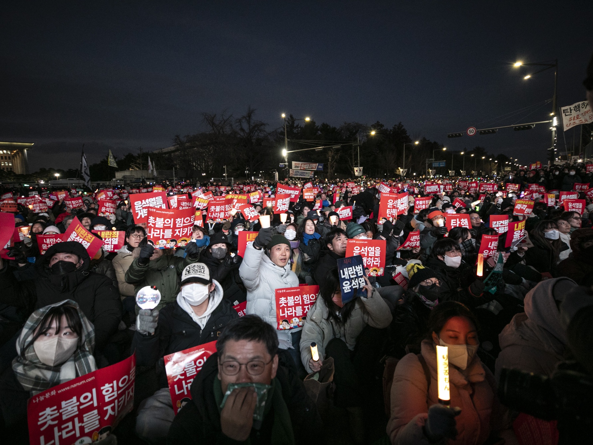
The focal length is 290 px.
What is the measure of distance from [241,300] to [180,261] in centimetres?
109

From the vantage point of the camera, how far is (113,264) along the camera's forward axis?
4.45m

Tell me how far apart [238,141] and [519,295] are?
161ft

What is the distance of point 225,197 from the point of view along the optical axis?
9231mm

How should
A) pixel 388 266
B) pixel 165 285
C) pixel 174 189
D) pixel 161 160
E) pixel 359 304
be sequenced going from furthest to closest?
pixel 161 160
pixel 174 189
pixel 388 266
pixel 165 285
pixel 359 304

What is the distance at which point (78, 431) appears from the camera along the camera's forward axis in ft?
6.15

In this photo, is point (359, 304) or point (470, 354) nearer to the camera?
point (470, 354)

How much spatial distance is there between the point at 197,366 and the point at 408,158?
2798 inches

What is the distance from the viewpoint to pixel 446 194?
611 inches

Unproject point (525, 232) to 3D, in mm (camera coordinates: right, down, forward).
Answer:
(4758, 199, 6139)

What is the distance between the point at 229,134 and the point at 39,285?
4655 cm

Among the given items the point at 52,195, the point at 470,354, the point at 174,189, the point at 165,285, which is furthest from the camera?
the point at 174,189

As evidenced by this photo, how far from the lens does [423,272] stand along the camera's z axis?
11.5 ft

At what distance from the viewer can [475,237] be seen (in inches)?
250

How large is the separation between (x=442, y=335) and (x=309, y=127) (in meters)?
58.8

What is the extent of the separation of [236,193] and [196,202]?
10.5 m

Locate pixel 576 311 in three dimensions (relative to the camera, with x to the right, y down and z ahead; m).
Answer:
(0.86, 0.27, 0.91)

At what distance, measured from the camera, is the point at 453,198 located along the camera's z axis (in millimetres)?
13410

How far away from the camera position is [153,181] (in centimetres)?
3618

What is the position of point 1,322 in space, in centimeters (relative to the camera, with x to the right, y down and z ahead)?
(-329, 112, 314)

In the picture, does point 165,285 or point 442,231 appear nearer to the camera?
point 165,285

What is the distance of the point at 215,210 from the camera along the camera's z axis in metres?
7.92

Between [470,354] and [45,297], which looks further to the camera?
[45,297]
